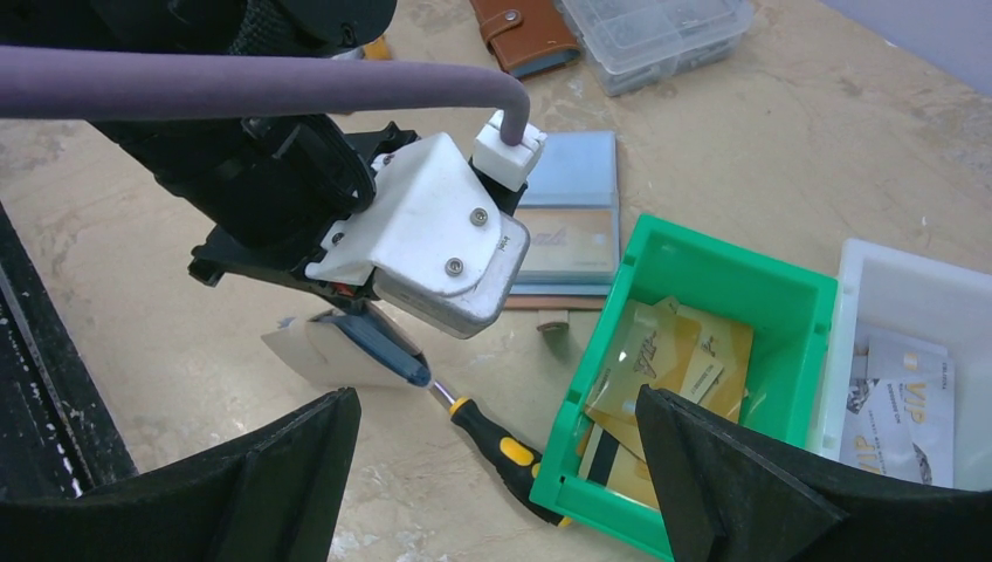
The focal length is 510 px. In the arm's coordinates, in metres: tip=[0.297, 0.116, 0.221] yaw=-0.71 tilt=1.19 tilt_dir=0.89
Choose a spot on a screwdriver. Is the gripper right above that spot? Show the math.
Screwdriver: at (515, 457)
Going straight down, the gripper lands at: (522, 439)
Error right in the image ≈ -0.004 m
Error up in the image ≈ -0.012 m
Image right, in the arm's axes = (cos(yaw), sin(yaw)) = (cos(-0.71), sin(-0.71)) = (0.758, -0.652)
Image up, in the arm's axes = (-sin(yaw), cos(yaw)) = (0.652, 0.758)
Move = error right × image right + error up × image up = -0.004 × (0.758, -0.652) + (-0.012) × (0.652, 0.758) = (-0.011, -0.006) m
Goal = tip + move = (0.297, 0.116) + (-0.011, -0.006) = (0.286, 0.110) m
Distance to move = √((-0.011)² + (-0.006)²) = 0.013 m
Lined up (within 0.02 m)? 0.013 < 0.02, so yes
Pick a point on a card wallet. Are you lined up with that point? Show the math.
Card wallet: at (528, 38)
Going straight down, the gripper lands at: (522, 439)
Error right in the image ≈ 0.011 m
Error up in the image ≈ 0.347 m
Image right, in the arm's axes = (cos(yaw), sin(yaw)) = (cos(-0.71), sin(-0.71)) = (0.758, -0.652)
Image up, in the arm's axes = (-sin(yaw), cos(yaw)) = (0.652, 0.758)
Move = error right × image right + error up × image up = 0.011 × (0.758, -0.652) + 0.347 × (0.652, 0.758) = (0.235, 0.256) m
Goal = tip + move = (0.297, 0.116) + (0.235, 0.256) = (0.532, 0.372) m
Distance to move = √(0.235² + 0.256²) = 0.348 m
Lined up (within 0.02 m)? 0.348 ≥ 0.02, so no
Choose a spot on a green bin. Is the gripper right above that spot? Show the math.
Green bin: at (724, 280)
Going straight down, the gripper lands at: (522, 439)
Error right in the image ≈ 0.130 m
Error up in the image ≈ 0.091 m
Image right, in the arm's axes = (cos(yaw), sin(yaw)) = (cos(-0.71), sin(-0.71)) = (0.758, -0.652)
Image up, in the arm's axes = (-sin(yaw), cos(yaw)) = (0.652, 0.758)
Move = error right × image right + error up × image up = 0.130 × (0.758, -0.652) + 0.091 × (0.652, 0.758) = (0.158, -0.016) m
Goal = tip + move = (0.297, 0.116) + (0.158, -0.016) = (0.455, 0.100) m
Distance to move = √(0.158² + (-0.016)²) = 0.159 m
Lined up (within 0.02 m)? 0.159 ≥ 0.02, so no
